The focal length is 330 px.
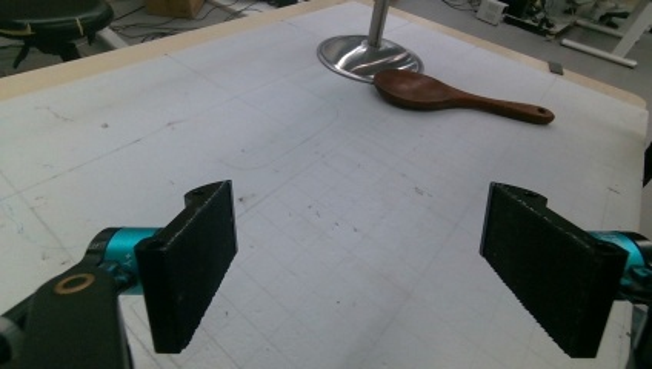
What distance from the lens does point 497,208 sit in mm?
95

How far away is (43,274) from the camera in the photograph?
0.197m

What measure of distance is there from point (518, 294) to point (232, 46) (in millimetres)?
449

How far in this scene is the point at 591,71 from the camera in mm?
2325

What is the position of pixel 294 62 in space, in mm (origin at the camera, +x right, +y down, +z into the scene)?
(-41, -157, 429)

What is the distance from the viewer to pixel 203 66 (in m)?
0.393

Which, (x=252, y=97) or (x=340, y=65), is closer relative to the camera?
(x=252, y=97)

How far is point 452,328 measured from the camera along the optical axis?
203 mm

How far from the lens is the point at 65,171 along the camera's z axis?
0.840ft

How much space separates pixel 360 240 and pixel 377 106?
18.8 centimetres

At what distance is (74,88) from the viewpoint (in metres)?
0.334

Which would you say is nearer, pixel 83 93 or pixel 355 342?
pixel 355 342

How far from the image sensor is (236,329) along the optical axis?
188 mm

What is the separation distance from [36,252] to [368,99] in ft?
1.058

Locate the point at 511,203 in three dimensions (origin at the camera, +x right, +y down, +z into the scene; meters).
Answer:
(0.049, 0.005, 0.088)

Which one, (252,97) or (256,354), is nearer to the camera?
(256,354)

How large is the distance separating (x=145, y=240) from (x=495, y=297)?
22.4cm

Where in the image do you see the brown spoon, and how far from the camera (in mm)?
(452, 96), 386 mm
